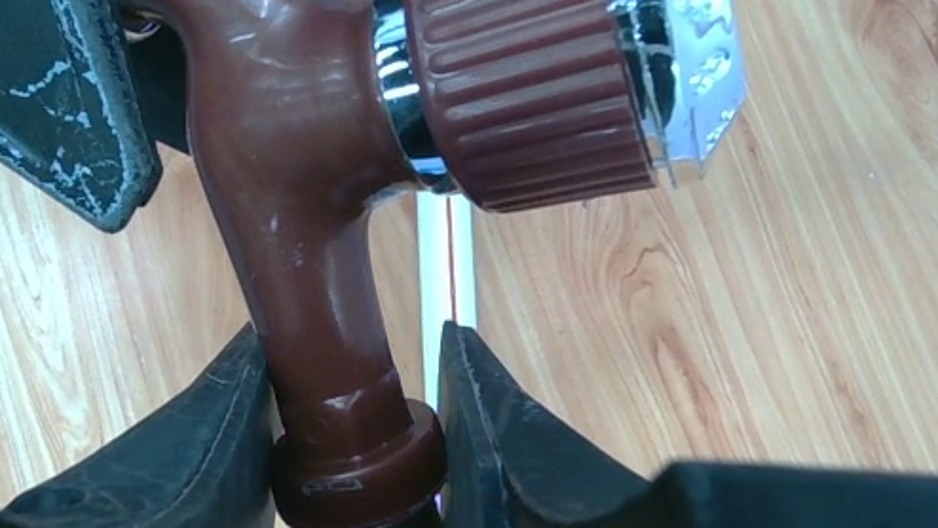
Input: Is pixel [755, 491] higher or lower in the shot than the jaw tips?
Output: In the shot, pixel [755, 491] appears lower than the jaw tips.
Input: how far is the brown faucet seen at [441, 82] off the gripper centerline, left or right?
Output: The side offset from the fingertips to the brown faucet works out to 15 mm right.
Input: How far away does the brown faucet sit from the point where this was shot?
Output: The brown faucet lies at roughly 87 mm from the camera.
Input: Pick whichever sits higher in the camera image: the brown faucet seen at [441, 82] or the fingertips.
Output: The brown faucet seen at [441, 82] is higher in the camera image.
